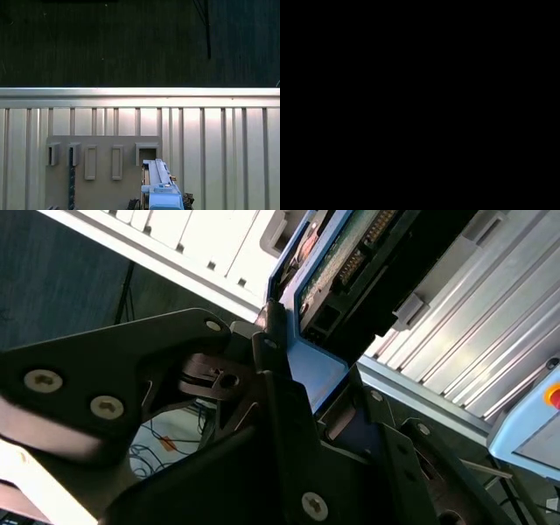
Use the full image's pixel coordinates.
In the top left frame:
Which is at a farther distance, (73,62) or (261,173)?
(73,62)

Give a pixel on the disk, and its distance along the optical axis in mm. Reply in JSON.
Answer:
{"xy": [161, 200], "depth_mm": 125}

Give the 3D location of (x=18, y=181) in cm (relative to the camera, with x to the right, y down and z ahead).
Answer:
(-21.8, 13.6, 40.8)

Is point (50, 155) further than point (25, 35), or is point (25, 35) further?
point (25, 35)

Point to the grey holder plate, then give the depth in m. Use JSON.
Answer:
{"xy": [100, 174], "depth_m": 0.399}

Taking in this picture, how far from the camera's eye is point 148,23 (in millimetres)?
1274

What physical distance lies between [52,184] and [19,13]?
1204mm

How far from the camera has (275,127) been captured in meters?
0.420

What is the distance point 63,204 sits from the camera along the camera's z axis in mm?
396

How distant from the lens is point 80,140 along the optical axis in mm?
407

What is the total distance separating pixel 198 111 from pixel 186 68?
867mm

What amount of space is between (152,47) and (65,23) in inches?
19.62

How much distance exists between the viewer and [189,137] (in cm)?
41.8

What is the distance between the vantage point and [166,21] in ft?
4.180

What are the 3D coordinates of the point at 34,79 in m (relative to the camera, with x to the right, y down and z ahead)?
(-0.569, -0.139, 1.253)

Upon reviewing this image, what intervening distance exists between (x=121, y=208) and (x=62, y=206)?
4.11 inches

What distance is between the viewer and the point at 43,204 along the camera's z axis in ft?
1.327

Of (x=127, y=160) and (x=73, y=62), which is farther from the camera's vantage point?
(x=73, y=62)

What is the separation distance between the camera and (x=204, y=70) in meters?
1.251
